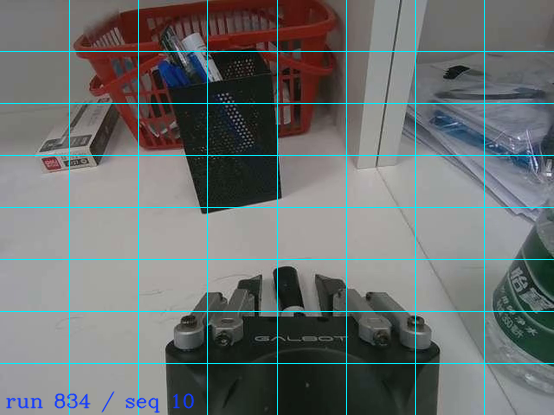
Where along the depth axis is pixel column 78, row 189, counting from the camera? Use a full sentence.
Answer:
Seen from the camera, pixel column 78, row 189 lies at a depth of 0.335m.
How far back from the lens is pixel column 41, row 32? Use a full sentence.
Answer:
The range from the camera to pixel column 41, row 32 is 0.435m.
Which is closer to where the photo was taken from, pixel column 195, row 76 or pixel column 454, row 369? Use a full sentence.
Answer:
Of pixel column 195, row 76 and pixel column 454, row 369, the one in front from the camera's view is pixel column 454, row 369.
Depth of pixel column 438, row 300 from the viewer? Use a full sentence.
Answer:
In this image, the depth of pixel column 438, row 300 is roughly 0.214m.
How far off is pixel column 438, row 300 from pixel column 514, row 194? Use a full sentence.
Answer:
A straight line from pixel column 514, row 194 to pixel column 438, row 300 would be 0.123m long.
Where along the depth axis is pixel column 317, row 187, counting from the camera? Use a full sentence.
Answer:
The range from the camera to pixel column 317, row 187 is 0.310m.
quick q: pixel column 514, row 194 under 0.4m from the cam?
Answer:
Yep.
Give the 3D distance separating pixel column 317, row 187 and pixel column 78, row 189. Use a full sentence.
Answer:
In the real scene, pixel column 317, row 187 and pixel column 78, row 189 are separated by 0.235m, point to point.
